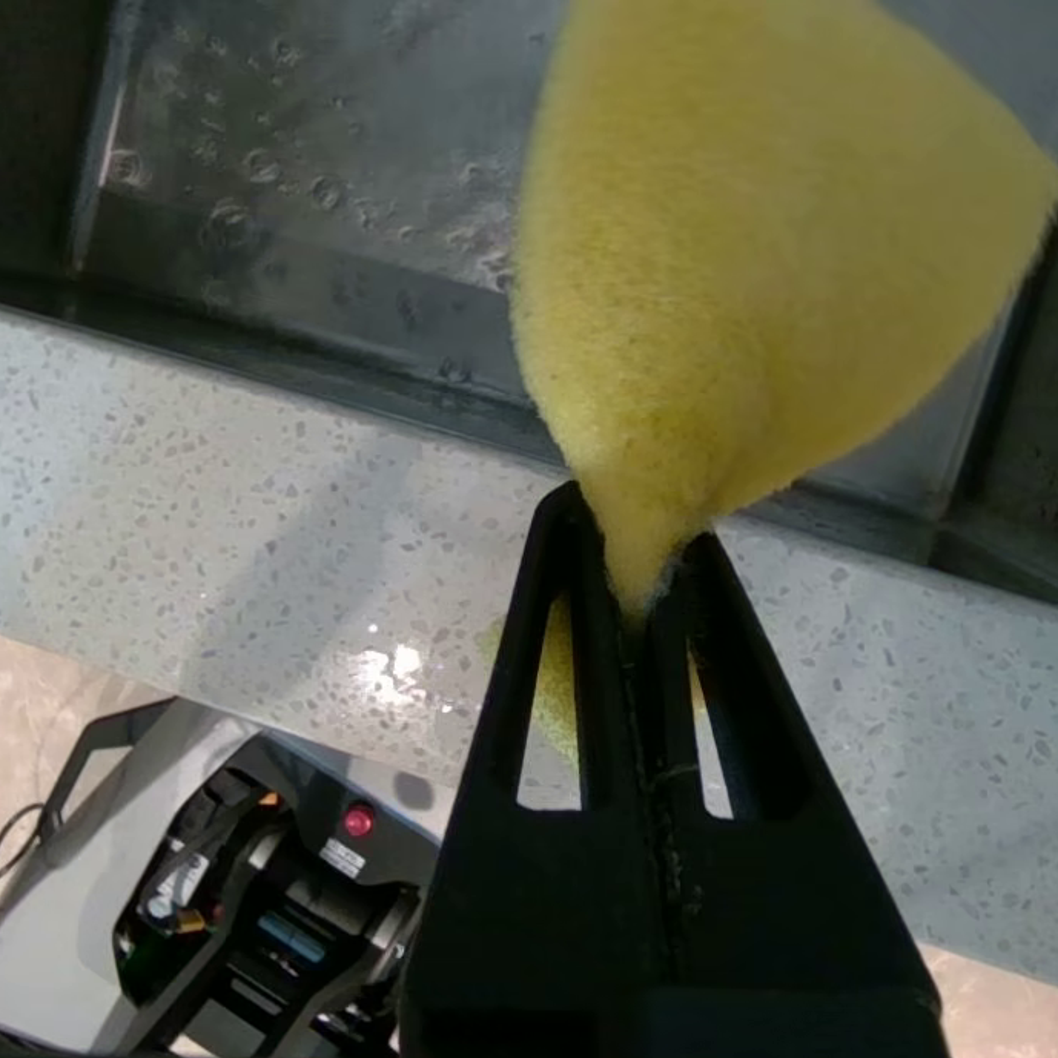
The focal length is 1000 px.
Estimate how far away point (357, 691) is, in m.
0.31
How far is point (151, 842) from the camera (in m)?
1.04
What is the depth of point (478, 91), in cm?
51.0
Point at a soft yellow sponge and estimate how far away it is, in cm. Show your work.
Position in the image: (790, 194)
Edge pixels: (522, 367), (945, 57)
Span in the image = √((945 - 522)² + (367 - 57)²) = 524 px
Actual span ≈ 5.6 cm
Depth = focal length · actual span / span in the image = 1000 · 5.6 / 524 = 10.7 cm
